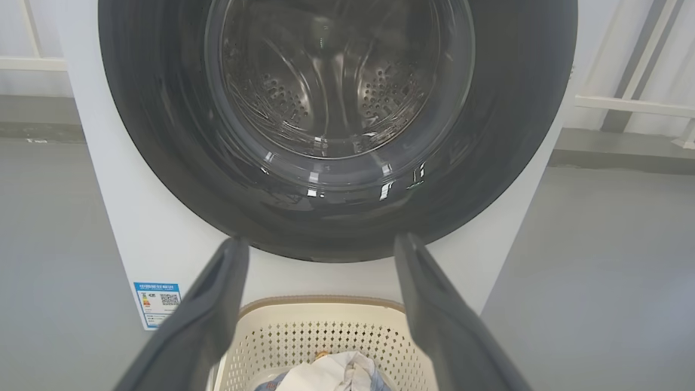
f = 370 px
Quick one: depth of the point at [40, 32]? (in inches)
Its depth is about 40.8in.
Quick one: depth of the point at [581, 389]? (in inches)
Its depth is about 24.8in.
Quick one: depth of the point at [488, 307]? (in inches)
Its depth is about 30.2in.
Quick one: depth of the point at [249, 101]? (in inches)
Its depth is about 17.9in.
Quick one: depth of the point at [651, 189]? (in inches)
Its depth is about 50.3in.
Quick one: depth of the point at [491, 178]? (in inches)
Its depth is about 18.2in.
